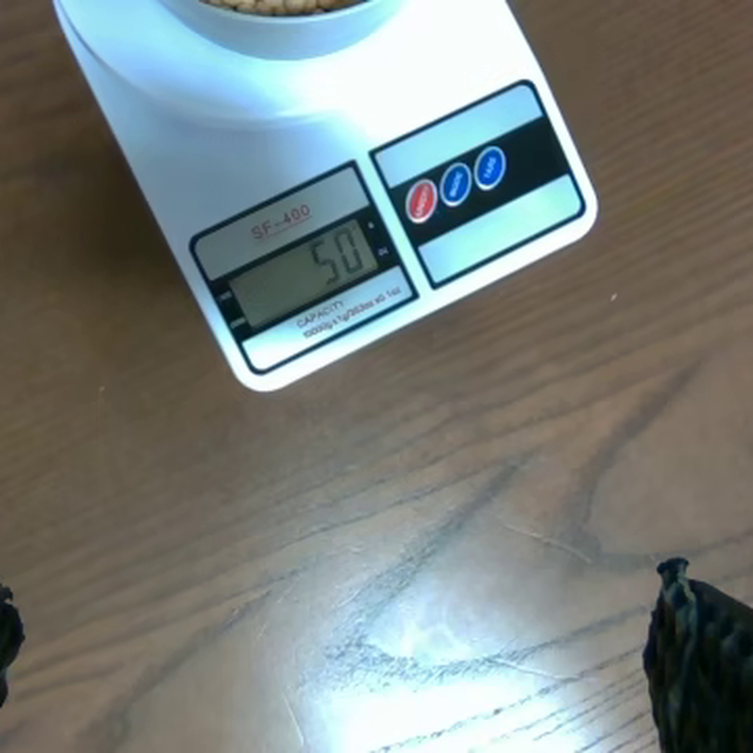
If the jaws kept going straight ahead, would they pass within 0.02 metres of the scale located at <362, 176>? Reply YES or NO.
NO
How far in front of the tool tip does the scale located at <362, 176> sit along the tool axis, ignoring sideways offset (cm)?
18.4 centimetres
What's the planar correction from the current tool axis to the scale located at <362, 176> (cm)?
right 0.9 centimetres, up 2.9 centimetres
